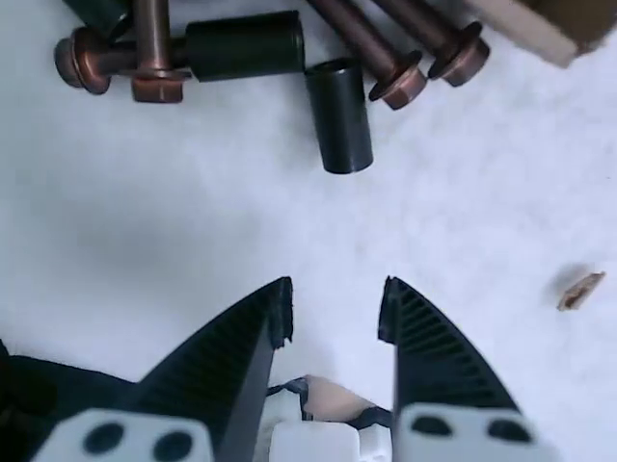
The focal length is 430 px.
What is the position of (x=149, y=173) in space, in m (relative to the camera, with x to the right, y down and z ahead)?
(-0.063, -0.022, 0.163)

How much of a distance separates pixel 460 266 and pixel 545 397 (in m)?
0.101

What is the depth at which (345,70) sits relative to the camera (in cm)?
12.4

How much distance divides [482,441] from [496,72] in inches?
4.46

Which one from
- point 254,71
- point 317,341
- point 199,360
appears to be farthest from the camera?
point 317,341

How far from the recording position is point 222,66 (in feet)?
0.413

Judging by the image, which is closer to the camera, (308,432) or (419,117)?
(419,117)

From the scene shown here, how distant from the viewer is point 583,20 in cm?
9.9

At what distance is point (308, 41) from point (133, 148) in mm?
73

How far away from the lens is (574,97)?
0.144 meters

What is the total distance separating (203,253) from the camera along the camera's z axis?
18.0 cm

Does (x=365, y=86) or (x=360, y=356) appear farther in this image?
(x=360, y=356)

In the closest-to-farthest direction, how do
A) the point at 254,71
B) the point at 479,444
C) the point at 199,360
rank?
the point at 479,444 → the point at 199,360 → the point at 254,71

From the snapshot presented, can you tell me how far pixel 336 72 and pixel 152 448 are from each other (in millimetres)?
102

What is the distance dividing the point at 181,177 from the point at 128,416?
10.4 centimetres

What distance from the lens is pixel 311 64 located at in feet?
0.461

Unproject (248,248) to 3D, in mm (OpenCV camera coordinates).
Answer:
(-29, 7, 178)

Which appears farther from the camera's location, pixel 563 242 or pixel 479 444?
pixel 563 242

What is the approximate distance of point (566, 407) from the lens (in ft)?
0.745

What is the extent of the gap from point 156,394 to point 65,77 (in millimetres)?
104

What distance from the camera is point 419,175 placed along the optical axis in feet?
0.522

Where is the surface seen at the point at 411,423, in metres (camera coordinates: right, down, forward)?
(0.016, 0.033, 0.075)

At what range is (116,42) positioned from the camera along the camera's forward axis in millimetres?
130
